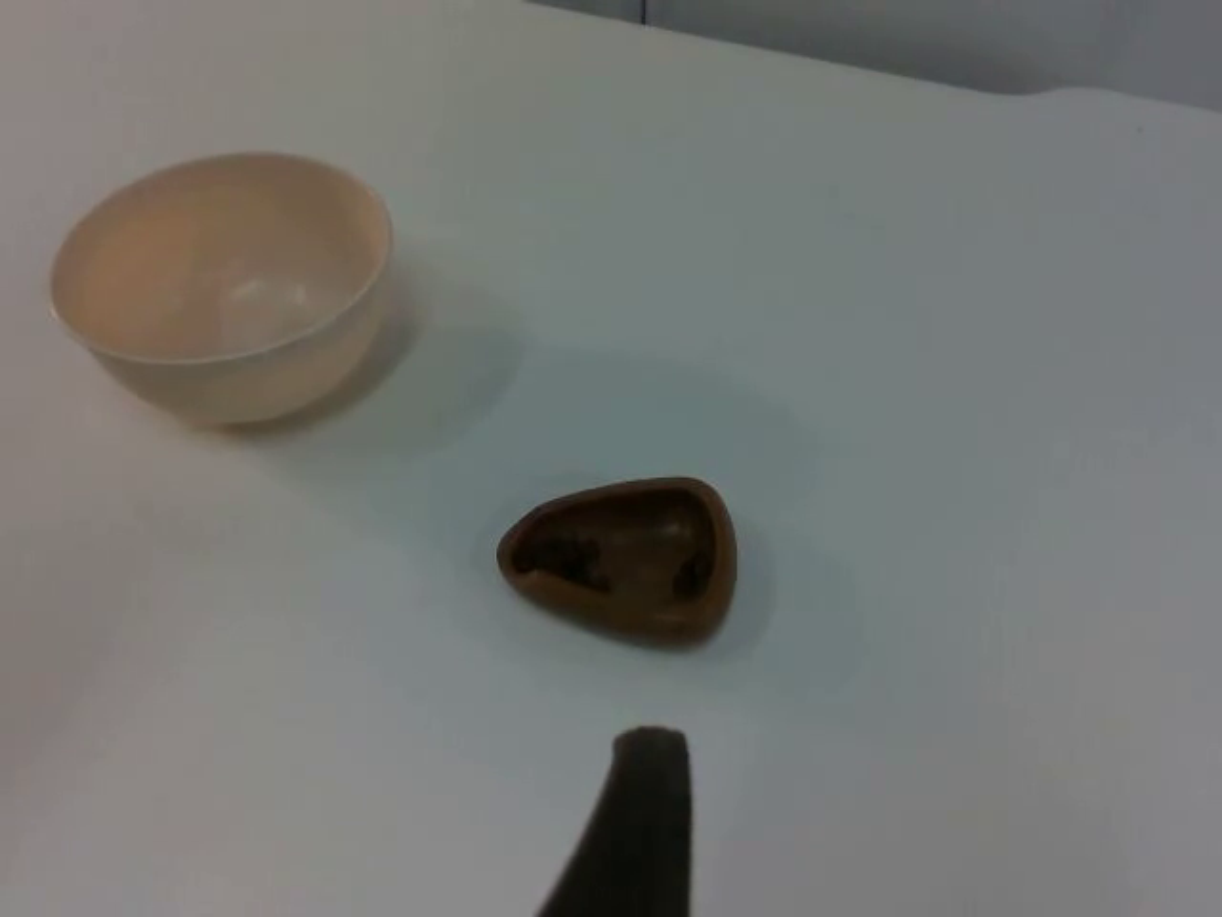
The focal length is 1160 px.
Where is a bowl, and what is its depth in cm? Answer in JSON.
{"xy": [224, 285], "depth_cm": 57.6}
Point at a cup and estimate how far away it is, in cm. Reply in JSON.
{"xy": [627, 556], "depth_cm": 47.4}
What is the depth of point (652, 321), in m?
0.58
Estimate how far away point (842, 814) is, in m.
0.41
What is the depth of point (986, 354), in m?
0.56
